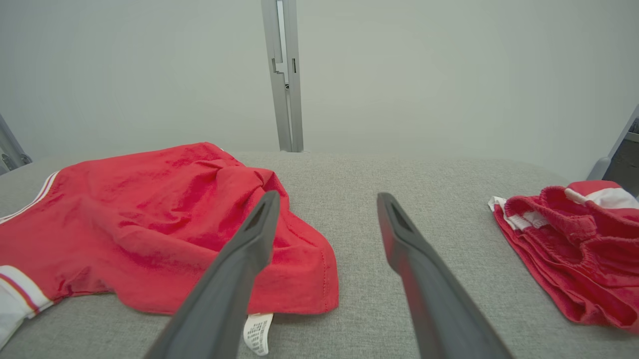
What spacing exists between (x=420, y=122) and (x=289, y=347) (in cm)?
68.1

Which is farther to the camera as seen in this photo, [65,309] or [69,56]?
[69,56]

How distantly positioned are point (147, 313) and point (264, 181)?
0.517 feet

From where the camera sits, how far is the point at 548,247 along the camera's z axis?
0.23m

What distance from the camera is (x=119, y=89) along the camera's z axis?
0.71 metres

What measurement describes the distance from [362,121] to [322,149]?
0.490 feet

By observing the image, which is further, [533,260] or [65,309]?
[533,260]

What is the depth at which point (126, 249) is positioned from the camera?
22.2 centimetres

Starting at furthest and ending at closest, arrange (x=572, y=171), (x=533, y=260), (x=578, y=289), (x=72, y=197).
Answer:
(x=572, y=171), (x=72, y=197), (x=533, y=260), (x=578, y=289)

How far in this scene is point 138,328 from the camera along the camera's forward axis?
18.8 centimetres

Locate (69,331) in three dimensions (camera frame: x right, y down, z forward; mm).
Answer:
(-201, 124, 185)

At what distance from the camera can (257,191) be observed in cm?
25.7

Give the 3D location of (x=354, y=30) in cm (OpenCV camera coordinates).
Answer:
(8.9, -36.7, 60.3)

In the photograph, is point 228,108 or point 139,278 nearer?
point 139,278

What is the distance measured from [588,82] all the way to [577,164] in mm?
261

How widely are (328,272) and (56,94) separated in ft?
3.42

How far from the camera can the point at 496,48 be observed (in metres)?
0.60

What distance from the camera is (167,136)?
78.4 centimetres

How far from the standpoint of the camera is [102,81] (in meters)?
0.70

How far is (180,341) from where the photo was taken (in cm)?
5.2

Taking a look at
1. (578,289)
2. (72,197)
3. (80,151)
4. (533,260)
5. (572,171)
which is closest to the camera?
(578,289)

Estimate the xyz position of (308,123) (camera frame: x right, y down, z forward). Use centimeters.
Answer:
(-3.0, -16.3, 73.8)

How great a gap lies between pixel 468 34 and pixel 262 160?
0.58 metres
